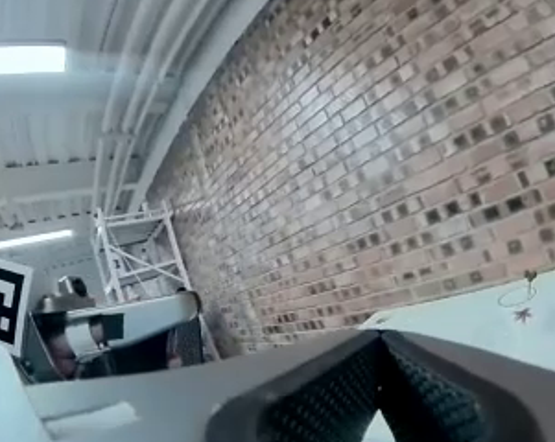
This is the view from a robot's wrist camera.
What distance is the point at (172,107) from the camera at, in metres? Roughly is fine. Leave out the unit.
2.37
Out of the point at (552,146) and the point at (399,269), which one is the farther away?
point at (399,269)
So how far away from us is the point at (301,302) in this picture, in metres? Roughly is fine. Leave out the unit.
1.44
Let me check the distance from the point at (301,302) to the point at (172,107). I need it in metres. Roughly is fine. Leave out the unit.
1.95
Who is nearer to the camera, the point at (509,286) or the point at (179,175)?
point at (509,286)
